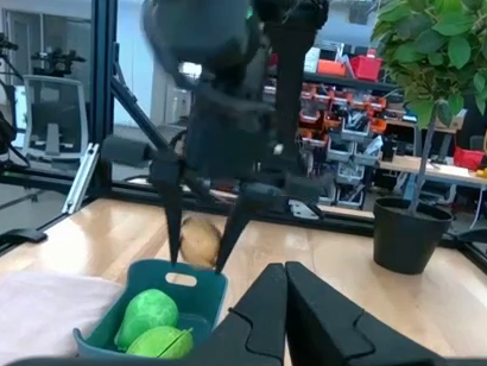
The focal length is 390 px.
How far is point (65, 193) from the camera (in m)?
0.763
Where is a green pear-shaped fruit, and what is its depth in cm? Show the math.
Position in the image: (152, 307)
Edges: (120, 326), (174, 301)
Apparent size = sqrt((174 - 120)^2 + (326 - 301)^2) = 60 px
Physical size ≈ 5.1 cm
Depth = focal length * physical size / apparent size = 390 * 5.1 / 60 = 33.1 cm
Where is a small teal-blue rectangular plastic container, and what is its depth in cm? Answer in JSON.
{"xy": [200, 298], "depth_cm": 40.0}
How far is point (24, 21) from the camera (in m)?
4.097
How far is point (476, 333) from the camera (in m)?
0.454
